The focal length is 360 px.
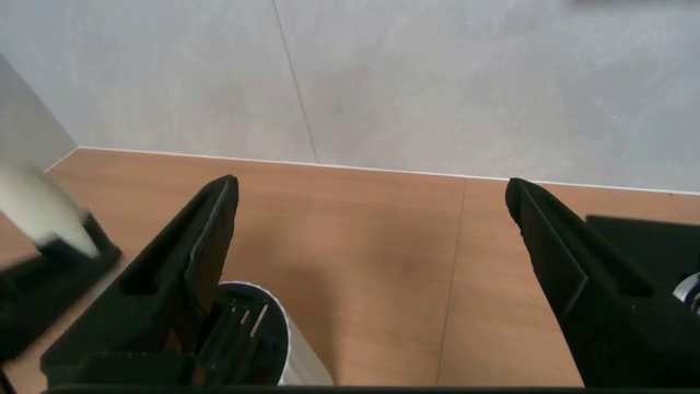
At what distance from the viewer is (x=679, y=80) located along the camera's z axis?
0.46 m

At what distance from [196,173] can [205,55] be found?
0.31 meters

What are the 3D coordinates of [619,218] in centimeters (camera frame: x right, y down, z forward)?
(42.2, 3.6, 55.1)

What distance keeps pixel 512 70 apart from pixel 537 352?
1.256ft

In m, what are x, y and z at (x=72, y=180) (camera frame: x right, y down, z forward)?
(-0.763, -0.042, 0.980)

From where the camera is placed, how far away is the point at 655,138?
521 millimetres

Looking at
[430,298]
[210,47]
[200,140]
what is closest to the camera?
[430,298]

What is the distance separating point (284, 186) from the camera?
2.532 ft

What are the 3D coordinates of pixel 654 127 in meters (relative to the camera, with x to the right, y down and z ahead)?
(0.441, -0.097, 0.510)

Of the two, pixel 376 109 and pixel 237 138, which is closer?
pixel 376 109

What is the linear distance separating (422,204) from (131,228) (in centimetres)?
61.7

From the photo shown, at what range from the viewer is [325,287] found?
561 mm

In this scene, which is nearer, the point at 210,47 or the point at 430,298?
the point at 430,298

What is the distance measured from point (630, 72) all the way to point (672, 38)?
5.1cm

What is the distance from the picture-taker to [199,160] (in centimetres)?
91.9

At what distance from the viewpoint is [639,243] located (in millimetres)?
511

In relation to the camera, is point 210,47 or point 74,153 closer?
point 210,47

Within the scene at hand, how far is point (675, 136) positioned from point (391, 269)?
0.46m

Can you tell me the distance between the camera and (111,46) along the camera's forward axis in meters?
0.75

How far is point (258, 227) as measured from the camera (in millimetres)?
693

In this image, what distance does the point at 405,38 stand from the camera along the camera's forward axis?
0.53m

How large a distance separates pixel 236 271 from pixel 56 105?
0.80m

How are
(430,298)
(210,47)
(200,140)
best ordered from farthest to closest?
(200,140)
(210,47)
(430,298)
